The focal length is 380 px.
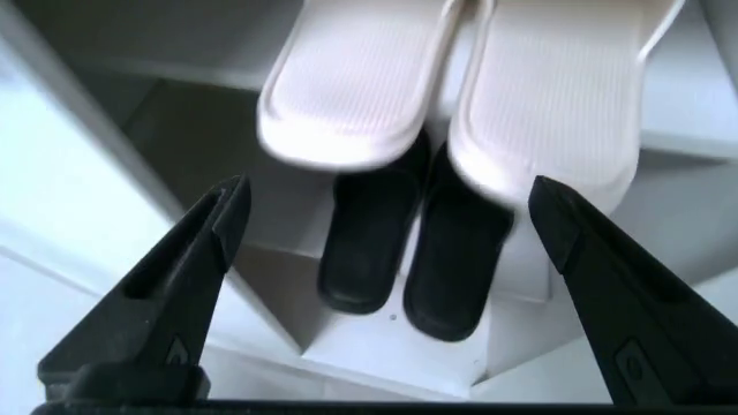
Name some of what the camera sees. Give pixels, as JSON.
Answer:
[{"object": "white slippers", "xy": [345, 104]}]

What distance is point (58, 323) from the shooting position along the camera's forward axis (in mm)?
664
